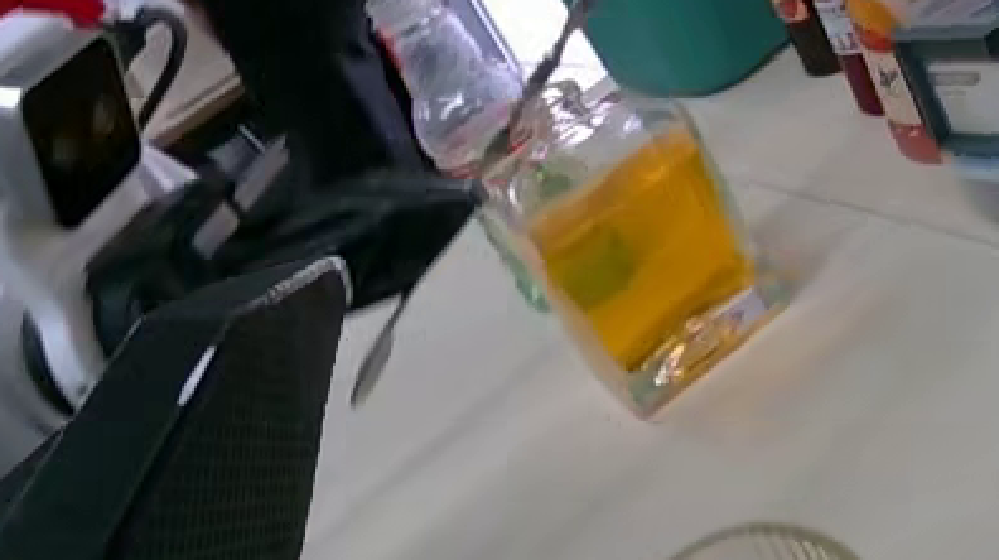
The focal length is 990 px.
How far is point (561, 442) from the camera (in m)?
0.445
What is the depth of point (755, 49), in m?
0.672
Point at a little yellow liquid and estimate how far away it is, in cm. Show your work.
Pixel: (642, 250)
Opposite edges: (573, 302), (722, 202)
Span in the image = sqrt((722 - 573)^2 + (302 - 202)^2) = 179 px
Real span: about 7.6 cm
Depth = focal length * real span / span in the image = 990 * 7.6 / 179 = 42.0 cm
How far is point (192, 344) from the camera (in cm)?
7.0
